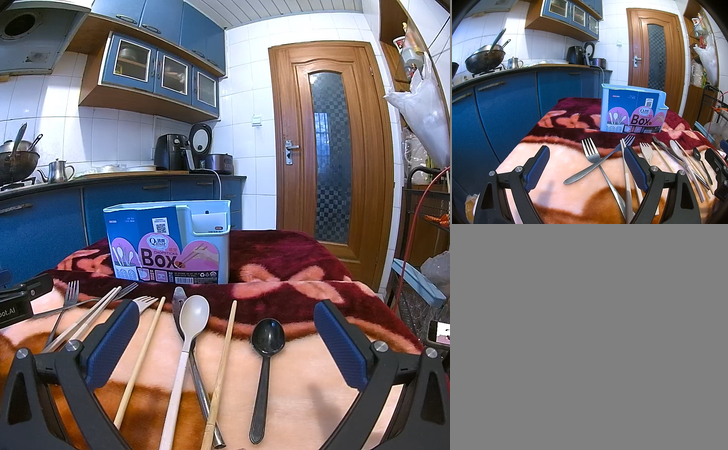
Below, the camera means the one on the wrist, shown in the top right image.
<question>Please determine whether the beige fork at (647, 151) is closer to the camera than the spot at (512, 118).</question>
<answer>yes</answer>
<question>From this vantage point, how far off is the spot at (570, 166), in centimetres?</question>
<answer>16.1 centimetres from the camera.</answer>
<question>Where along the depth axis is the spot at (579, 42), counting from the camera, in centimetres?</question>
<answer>It's about 143.3 centimetres away.</answer>
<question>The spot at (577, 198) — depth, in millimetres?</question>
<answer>That's 110 millimetres.</answer>
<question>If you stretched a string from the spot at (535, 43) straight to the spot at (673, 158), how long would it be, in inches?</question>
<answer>Roughly 54.3 inches in a straight line.</answer>
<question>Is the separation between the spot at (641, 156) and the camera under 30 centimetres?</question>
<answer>yes</answer>
